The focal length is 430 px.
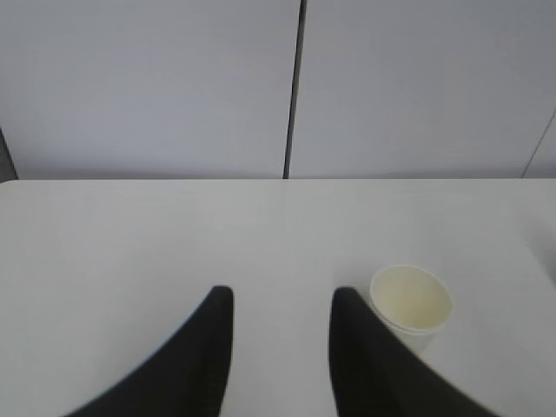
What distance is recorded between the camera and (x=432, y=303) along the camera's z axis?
42.2cm

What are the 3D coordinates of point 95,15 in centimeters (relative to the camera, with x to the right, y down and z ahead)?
(-24.4, -24.0, 57.7)

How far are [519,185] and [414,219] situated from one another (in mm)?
223

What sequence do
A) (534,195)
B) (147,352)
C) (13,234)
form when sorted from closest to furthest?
(147,352)
(13,234)
(534,195)

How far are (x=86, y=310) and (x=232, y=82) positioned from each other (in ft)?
1.202

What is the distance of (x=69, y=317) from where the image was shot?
19.14 inches

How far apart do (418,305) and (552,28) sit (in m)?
0.480

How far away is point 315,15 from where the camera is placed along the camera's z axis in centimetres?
58.5

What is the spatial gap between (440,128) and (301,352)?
45.2 cm

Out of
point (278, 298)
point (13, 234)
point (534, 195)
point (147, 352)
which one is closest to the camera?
point (147, 352)

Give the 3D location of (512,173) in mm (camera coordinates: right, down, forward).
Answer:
(434, -39, 796)

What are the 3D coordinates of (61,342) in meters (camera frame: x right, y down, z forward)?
(-0.230, 0.158, 0.458)

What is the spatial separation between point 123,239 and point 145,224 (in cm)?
4.1

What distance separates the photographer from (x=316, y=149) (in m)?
0.721

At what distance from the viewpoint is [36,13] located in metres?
0.574

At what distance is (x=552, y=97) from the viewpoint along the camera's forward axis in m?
0.698

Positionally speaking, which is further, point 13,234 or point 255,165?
point 255,165

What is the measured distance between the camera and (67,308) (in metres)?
0.497

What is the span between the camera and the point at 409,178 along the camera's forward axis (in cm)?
78.0

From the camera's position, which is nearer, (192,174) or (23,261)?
(23,261)

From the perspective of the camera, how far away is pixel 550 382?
1.440ft

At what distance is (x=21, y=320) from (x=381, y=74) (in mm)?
572

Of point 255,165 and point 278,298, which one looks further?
point 255,165
